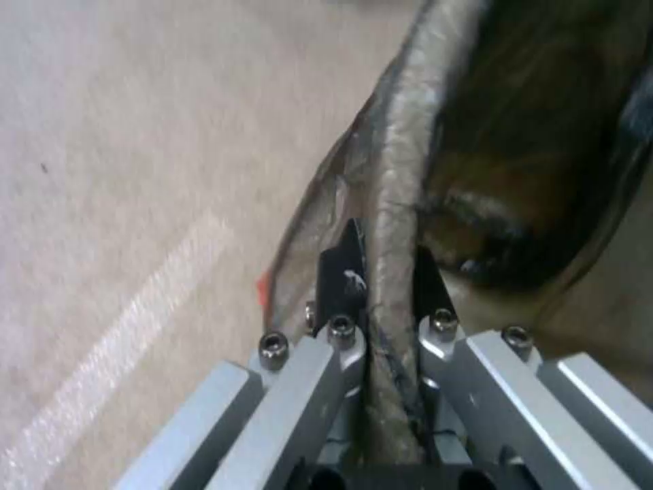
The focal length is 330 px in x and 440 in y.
What's the camera's distance to the spot at x=217, y=337?
[1] 29.7 inches
[2] 13.8 inches
[2] 13.8 inches
What's the camera's distance to the spot at x=47, y=304?
[1] 8.9 inches
[2] 13.8 inches
[2] 13.8 inches
What's the camera's distance to the spot at x=58, y=390?
[1] 12.7 inches
[2] 6.8 inches
[1] 12.7 inches
